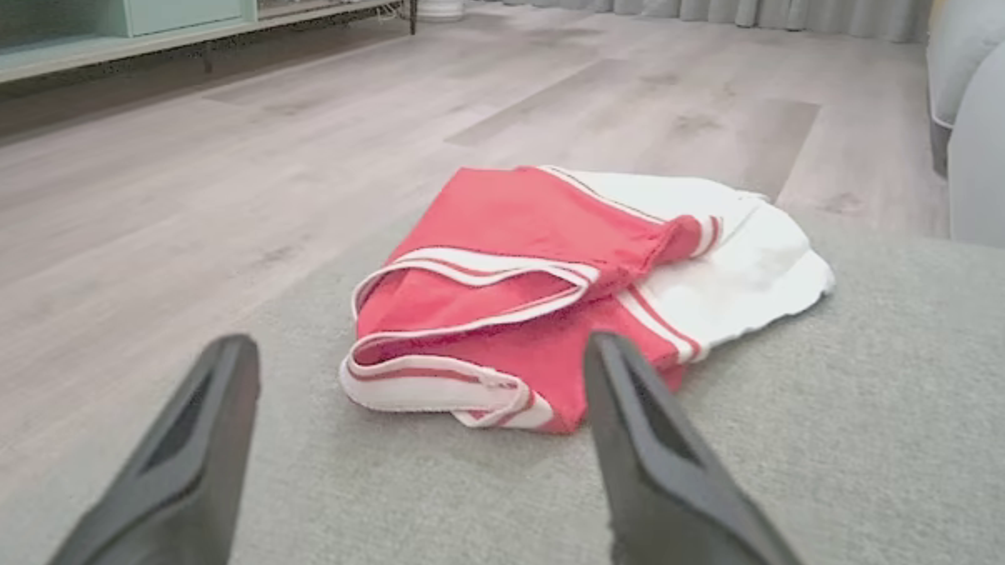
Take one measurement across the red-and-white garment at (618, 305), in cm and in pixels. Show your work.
True span ≈ 17.3 cm
Opposite edges: (360, 285), (779, 318)
Span in the image = sqrt((779 - 360)^2 + (318 - 285)^2) = 420 px
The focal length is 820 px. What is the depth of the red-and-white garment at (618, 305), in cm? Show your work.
Distance from the camera = focal length * true span / span in the image = 820 * 17.3 / 420 = 33.8 cm
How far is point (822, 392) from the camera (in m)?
0.297
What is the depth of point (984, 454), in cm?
26.3
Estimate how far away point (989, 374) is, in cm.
30.5
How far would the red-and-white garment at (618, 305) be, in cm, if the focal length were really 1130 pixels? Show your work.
Distance from the camera = focal length * true span / span in the image = 1130 * 17.3 / 420 = 46.5 cm
